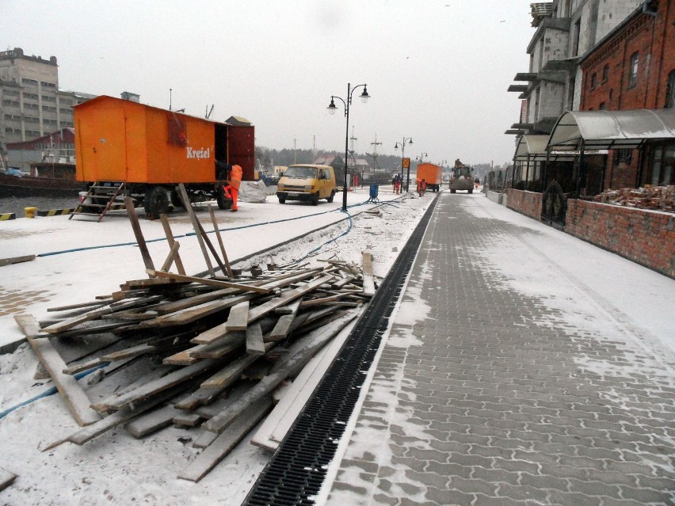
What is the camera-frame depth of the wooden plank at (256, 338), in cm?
381.2
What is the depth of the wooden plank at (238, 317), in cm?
395.1
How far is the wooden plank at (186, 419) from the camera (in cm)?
344.3
